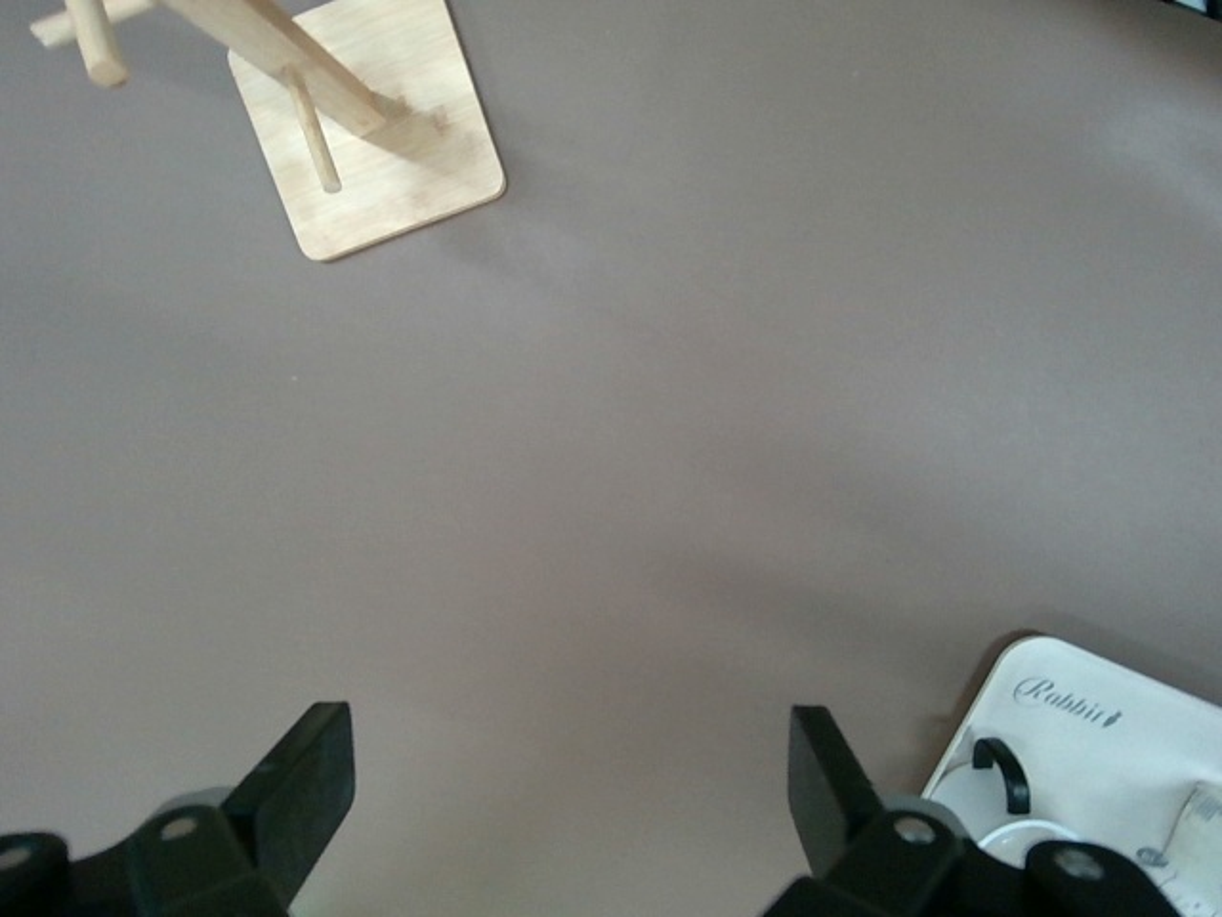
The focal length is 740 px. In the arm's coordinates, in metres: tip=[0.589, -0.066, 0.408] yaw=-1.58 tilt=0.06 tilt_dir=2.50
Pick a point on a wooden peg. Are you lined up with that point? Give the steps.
Wooden peg: at (96, 37)
Going straight down, the gripper lands at: (624, 472)
Offset right in the picture ~ -0.146 m
Offset up in the picture ~ 0.185 m
Picture right, in the arm's axes = (cos(yaw), sin(yaw)) = (cos(-1.58), sin(-1.58)) = (-0.009, -1.000)
Picture up, in the arm's axes = (-sin(yaw), cos(yaw)) = (1.000, -0.009)
Move = offset right * picture right + offset up * picture up = -0.146 * (-0.009, -1.000) + 0.185 * (1.000, -0.009) = (0.186, 0.144) m
Goal = tip + move = (0.589, -0.066) + (0.186, 0.144) = (0.775, 0.078) m
Distance to move = sqrt(0.186**2 + 0.144**2) = 0.235 m
Lined up (within 0.02 m)? 0.235 >= 0.02, so no
